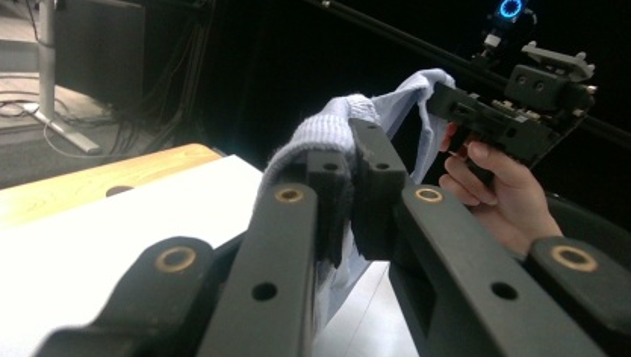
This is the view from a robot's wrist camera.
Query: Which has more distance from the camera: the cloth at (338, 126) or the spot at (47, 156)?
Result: the spot at (47, 156)
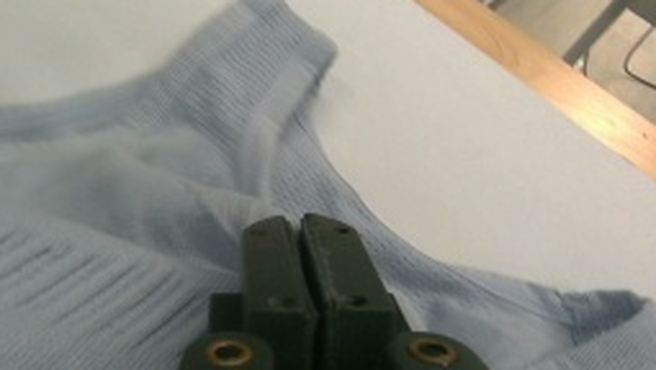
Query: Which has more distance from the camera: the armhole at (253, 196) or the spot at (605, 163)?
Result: the spot at (605, 163)
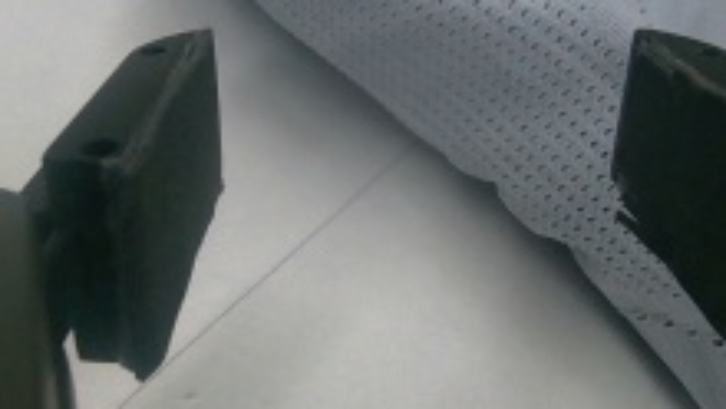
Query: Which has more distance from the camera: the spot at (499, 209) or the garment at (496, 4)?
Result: the spot at (499, 209)
